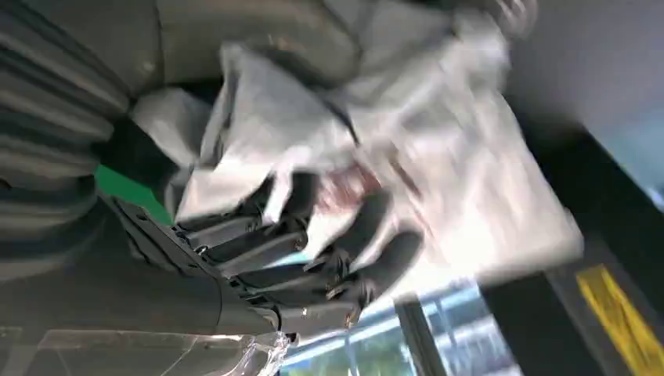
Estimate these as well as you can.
Compute the depth of pixel (448,337) in camera coordinates. Answer in metres. Just the number.
=> 2.53
Pixel (448,337) to pixel (462,352), how far, in metres? Just the number.
=> 0.13
Distance of pixel (462,352) from the lens, in metres? Just the number.
=> 2.44
